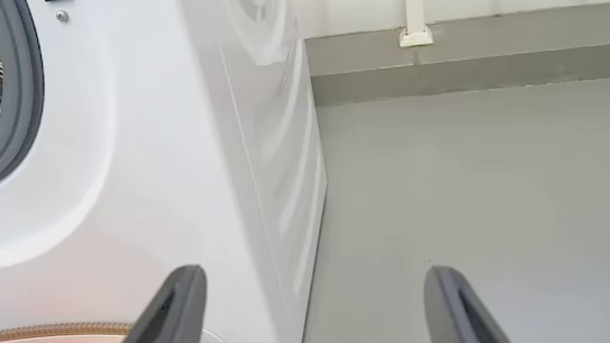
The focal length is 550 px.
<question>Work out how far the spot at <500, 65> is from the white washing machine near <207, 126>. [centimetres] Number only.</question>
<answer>90</answer>
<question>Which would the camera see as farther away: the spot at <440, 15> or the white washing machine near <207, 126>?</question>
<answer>spot at <440, 15></answer>
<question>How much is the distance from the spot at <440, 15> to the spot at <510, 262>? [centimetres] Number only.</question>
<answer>83</answer>
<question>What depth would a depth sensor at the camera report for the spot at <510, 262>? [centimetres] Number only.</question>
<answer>73</answer>
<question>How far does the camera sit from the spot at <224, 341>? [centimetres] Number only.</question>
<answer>56</answer>
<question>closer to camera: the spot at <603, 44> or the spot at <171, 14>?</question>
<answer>spot at <171, 14></answer>
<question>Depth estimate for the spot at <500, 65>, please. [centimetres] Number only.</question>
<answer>116</answer>
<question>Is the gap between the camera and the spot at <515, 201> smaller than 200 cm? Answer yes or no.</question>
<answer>Yes</answer>
